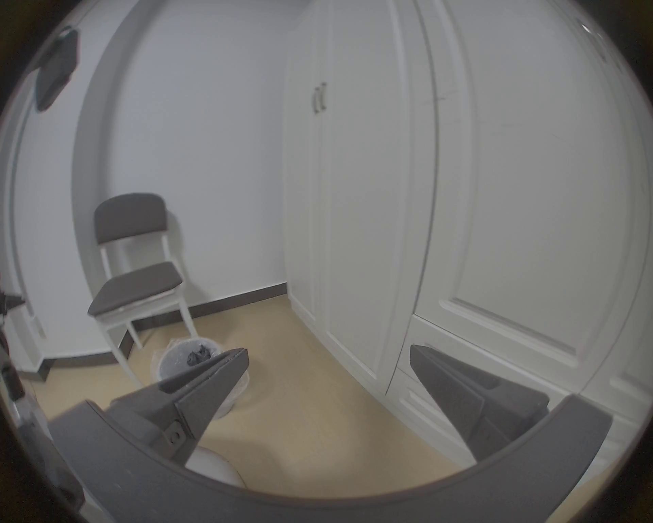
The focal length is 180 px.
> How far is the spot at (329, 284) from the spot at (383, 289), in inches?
Approximately 10.1 inches
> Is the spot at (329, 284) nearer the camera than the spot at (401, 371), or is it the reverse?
The spot at (401, 371)
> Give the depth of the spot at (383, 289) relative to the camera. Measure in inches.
Approximately 16.9 inches
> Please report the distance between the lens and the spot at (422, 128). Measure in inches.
Approximately 9.9 inches
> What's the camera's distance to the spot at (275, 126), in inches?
Approximately 36.4 inches
